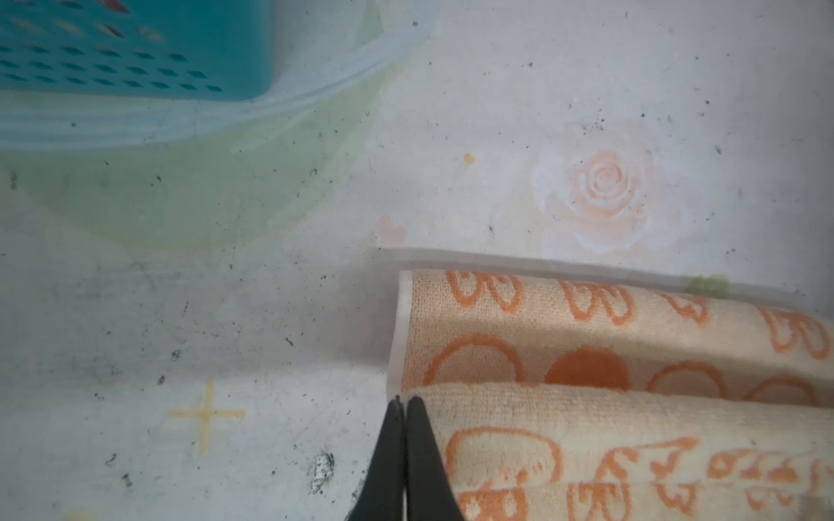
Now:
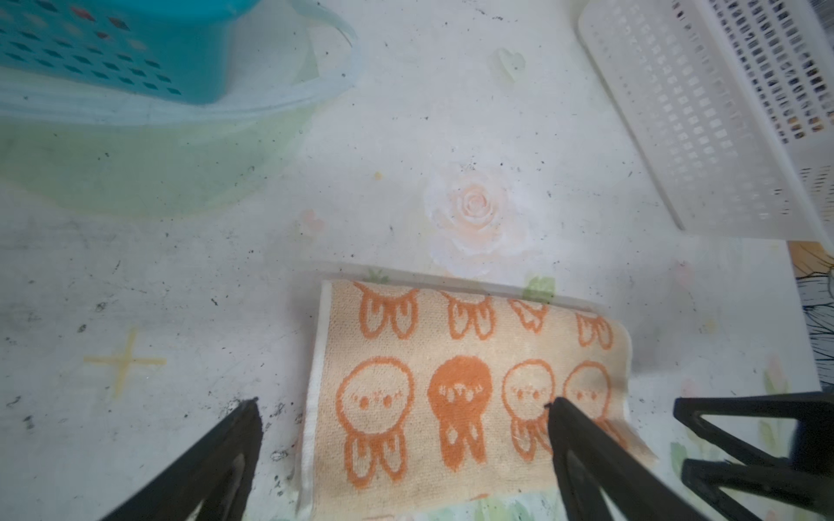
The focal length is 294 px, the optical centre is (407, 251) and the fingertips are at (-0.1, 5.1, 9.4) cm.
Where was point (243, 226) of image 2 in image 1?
[311, 246]
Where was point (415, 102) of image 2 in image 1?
[513, 44]
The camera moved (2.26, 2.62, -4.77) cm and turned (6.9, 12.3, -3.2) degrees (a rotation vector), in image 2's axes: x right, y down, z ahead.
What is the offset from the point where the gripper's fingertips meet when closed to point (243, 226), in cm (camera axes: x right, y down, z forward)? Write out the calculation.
Match in image 1: (311, 246)
Lens distortion: small
Without the rotation = (311, 246) rotated by (-6.9, -12.3, 3.2) degrees = (233, 275)
Shift in y = 275 - 226 = 49 px
Pixels from centre = 275 - 251 = 24 px
Depth = (focal length * move down - pixels from centre * move ahead) / shift = (294 * 2.62 - 24 * (-4.77)) / 49 = (770.28 - (-114.48)) / 49 = 884.76 / 49 = 18.1 cm
Right of the camera = (x - centre x) * depth / focal length = (243 - 407) * 18.1 / 294 = -10.1 cm
Down from the camera = (y - centre y) * depth / focal length = (226 - 251) * 18.1 / 294 = -1.5 cm
Offset = (right, down, depth) - fingertips = (-10.1, -1.5, 18.1) - (-0.1, 5.1, 9.4) = (-10.0, -6.6, 8.7) cm
Would the fingertips close on that exact spot? no
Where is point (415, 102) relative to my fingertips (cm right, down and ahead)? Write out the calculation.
Match in image 1: (513, 44)
Lens distortion: small
Without the rotation = (513, 44) rotated by (-6.9, -12.3, 3.2) degrees = (450, 106)
Shift in x = 450 - 415 = 35 px
Pixels from centre = 450 - 407 = 43 px
Depth = (focal length * move right - pixels from centre * move ahead) / shift = (294 * 2.26 - 43 * (-4.77)) / 35 = (664.44 - (-205.11)) / 35 = 869.55 / 35 = 24.8 cm
Right of the camera ≈ 0.7 cm
Down from the camera ≈ -11.8 cm
Offset = (right, down, depth) - fingertips = (0.7, -11.8, 24.8) - (-0.1, 5.1, 9.4) = (0.8, -16.9, 15.4) cm
Would the fingertips close on that exact spot? no
